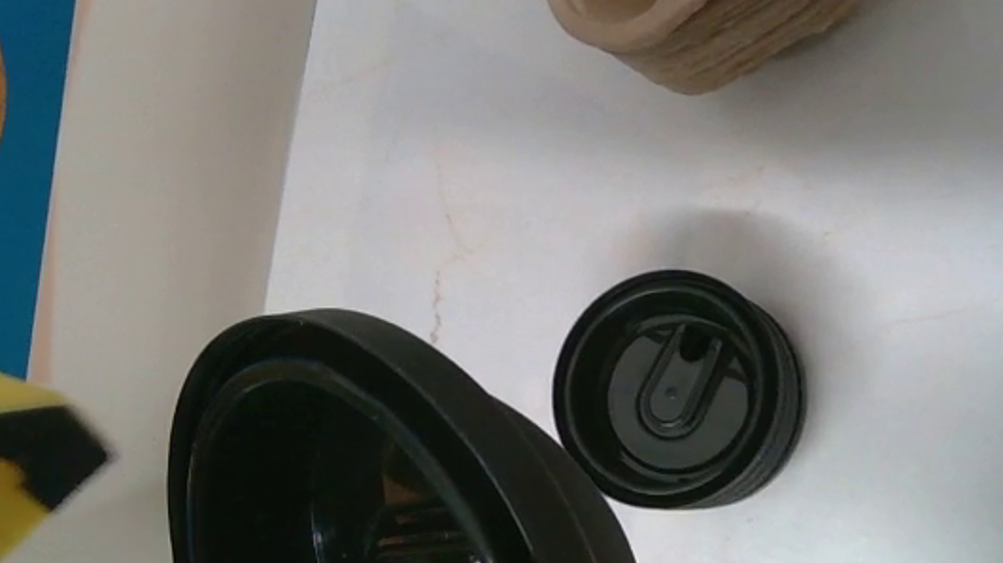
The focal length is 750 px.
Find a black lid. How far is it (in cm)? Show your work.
Pixel: (679, 376)
Edges: (679, 271), (679, 507)
Size in pixels = 507 - 271 = 236 px
True size ~ 8.8 cm
Depth = focal length * true size / size in pixels = 750 * 8.8 / 236 = 28.0 cm
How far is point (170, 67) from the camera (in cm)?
56.4
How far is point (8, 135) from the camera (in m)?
0.492
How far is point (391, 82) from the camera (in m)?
0.486
